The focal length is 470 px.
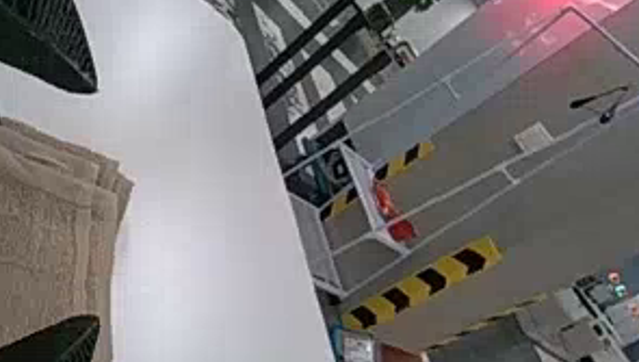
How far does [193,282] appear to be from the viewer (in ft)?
1.292

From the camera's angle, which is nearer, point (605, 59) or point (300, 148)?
point (605, 59)

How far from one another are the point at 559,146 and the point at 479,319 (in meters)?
1.056

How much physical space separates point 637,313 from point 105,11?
14.088 m

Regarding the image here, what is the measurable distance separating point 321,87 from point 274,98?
8.055 feet

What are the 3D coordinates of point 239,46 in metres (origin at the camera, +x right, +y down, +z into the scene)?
(-0.143, -0.236, 0.827)

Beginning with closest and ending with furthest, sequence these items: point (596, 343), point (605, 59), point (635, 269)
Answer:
1. point (605, 59)
2. point (596, 343)
3. point (635, 269)

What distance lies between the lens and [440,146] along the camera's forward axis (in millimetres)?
2374

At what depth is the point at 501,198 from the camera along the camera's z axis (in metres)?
2.073

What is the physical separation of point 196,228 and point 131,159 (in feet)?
0.289

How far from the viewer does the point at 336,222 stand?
256.5 cm

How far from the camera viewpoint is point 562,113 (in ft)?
6.809

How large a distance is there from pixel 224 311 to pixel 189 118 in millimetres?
247

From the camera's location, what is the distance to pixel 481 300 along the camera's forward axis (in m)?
2.399

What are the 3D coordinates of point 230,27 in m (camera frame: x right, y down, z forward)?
(-0.163, -0.279, 0.854)

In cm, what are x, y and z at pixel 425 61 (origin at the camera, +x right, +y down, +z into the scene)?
(56.7, -64.4, 263.5)

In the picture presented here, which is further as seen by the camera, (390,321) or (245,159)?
(390,321)

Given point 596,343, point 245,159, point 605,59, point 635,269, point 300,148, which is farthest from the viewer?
point 635,269

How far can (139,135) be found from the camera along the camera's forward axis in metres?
0.455

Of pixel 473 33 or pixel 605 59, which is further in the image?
pixel 473 33

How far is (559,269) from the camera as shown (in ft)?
7.655

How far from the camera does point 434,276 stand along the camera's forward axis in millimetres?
2126

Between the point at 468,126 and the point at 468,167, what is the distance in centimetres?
21.7
